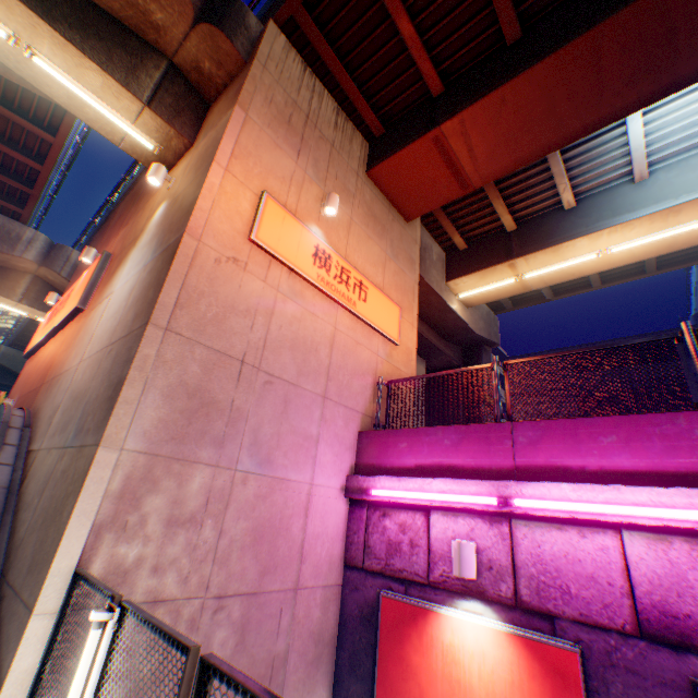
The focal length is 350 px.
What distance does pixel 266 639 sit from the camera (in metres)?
4.74

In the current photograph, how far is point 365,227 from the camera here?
8.85 metres

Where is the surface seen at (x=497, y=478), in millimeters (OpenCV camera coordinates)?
(2154, 1870, 5051)

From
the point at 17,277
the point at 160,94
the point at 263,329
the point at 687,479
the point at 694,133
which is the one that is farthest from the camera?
the point at 17,277

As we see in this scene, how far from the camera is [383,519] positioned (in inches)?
232

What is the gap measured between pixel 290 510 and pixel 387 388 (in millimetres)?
3346

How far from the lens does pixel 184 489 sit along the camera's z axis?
170 inches

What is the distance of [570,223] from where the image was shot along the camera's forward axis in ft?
35.7

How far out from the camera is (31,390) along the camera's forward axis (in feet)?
29.8

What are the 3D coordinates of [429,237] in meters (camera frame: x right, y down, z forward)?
(2.96, -4.13, 12.89)

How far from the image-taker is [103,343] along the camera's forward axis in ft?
18.7

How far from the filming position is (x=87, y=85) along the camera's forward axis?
664 cm

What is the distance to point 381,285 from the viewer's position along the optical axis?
8.88 m

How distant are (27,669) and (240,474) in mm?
2483

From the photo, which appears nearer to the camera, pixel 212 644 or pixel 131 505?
pixel 131 505

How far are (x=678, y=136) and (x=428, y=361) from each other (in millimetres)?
10697

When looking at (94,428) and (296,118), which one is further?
(296,118)

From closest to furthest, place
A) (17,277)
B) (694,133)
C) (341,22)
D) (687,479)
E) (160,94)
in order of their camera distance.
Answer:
1. (687,479)
2. (160,94)
3. (341,22)
4. (694,133)
5. (17,277)

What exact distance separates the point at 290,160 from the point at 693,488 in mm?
7907

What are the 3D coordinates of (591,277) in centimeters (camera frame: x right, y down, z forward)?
(986, -290, 1418)

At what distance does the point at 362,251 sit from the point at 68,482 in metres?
6.95

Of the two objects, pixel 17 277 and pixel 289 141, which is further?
pixel 17 277

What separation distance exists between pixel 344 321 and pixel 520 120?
5.94m
